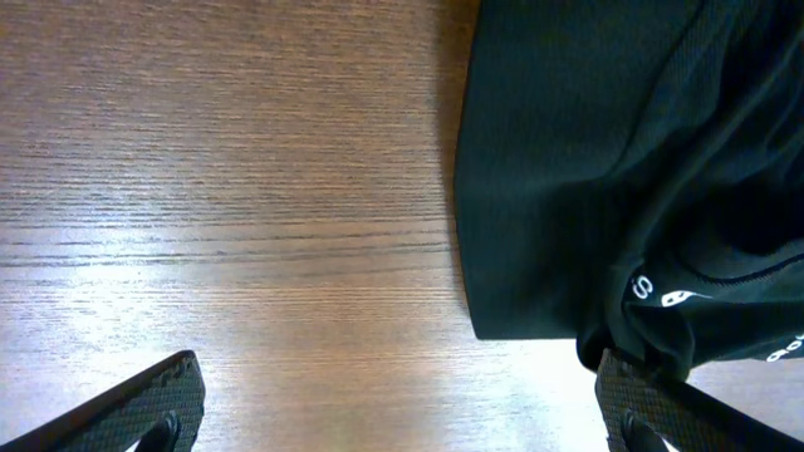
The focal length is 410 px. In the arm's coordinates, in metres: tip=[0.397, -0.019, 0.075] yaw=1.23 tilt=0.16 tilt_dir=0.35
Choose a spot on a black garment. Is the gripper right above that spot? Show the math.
Black garment: at (630, 163)
Going straight down, the gripper lands at: (380, 195)
Error right in the picture ~ 0.087 m
Error up in the picture ~ 0.022 m
Picture right, in the arm's axes = (cos(yaw), sin(yaw)) = (cos(1.23), sin(1.23)) = (0.334, 0.942)
Picture up, in the arm's axes = (-sin(yaw), cos(yaw)) = (-0.942, 0.334)
Move = error right * picture right + error up * picture up = 0.087 * (0.334, 0.942) + 0.022 * (-0.942, 0.334) = (0.008, 0.089) m
Goal = tip + move = (0.397, -0.019) + (0.008, 0.089) = (0.405, 0.070) m
Length of the move = sqrt(0.008**2 + 0.089**2) = 0.089 m
Lined up (within 0.02 m)? 0.089 >= 0.02, so no
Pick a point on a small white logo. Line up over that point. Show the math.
Small white logo: at (676, 296)
Going straight down, the gripper lands at: (380, 195)
Error right in the picture ~ 0.111 m
Error up in the picture ~ -0.026 m
Picture right, in the arm's axes = (cos(yaw), sin(yaw)) = (cos(1.23), sin(1.23)) = (0.334, 0.942)
Picture up, in the arm's axes = (-sin(yaw), cos(yaw)) = (-0.942, 0.334)
Move = error right * picture right + error up * picture up = 0.111 * (0.334, 0.942) + (-0.026) * (-0.942, 0.334) = (0.062, 0.096) m
Goal = tip + move = (0.397, -0.019) + (0.062, 0.096) = (0.459, 0.077) m
Length of the move = sqrt(0.062**2 + 0.096**2) = 0.114 m
Lined up before moving (within 0.02 m)? 0.114 >= 0.02, so no
